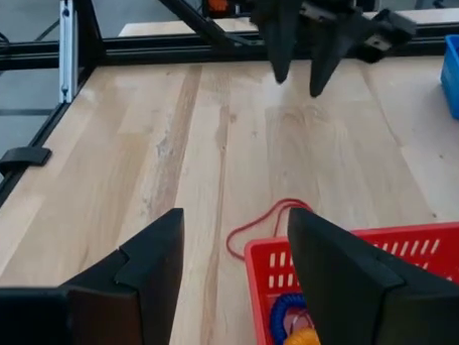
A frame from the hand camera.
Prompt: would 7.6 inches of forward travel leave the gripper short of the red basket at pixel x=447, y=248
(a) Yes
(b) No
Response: (b) No

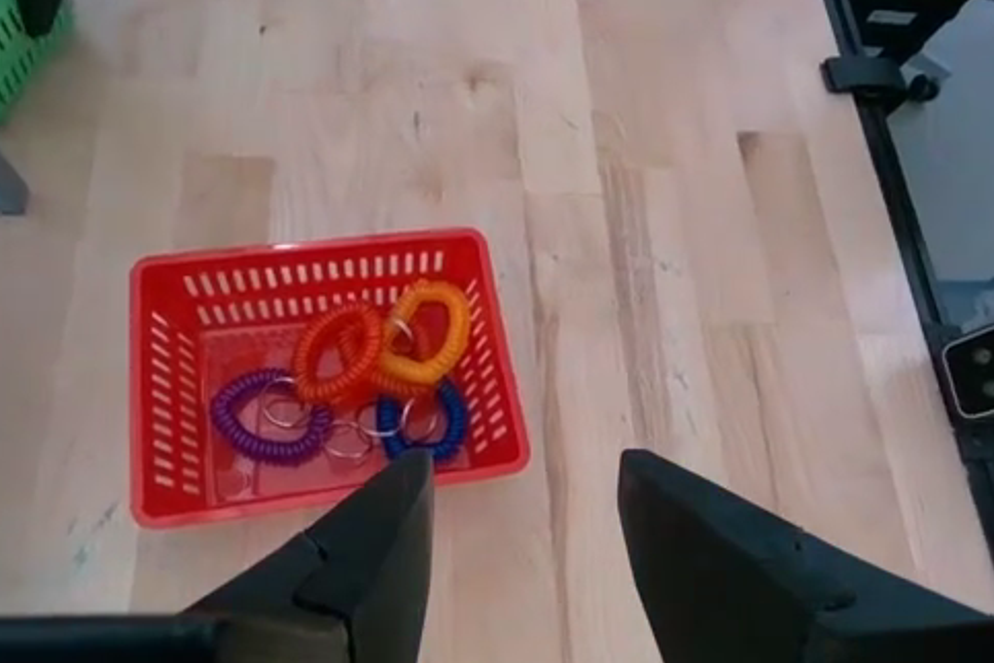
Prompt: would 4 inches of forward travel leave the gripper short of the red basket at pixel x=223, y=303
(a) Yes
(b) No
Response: (a) Yes

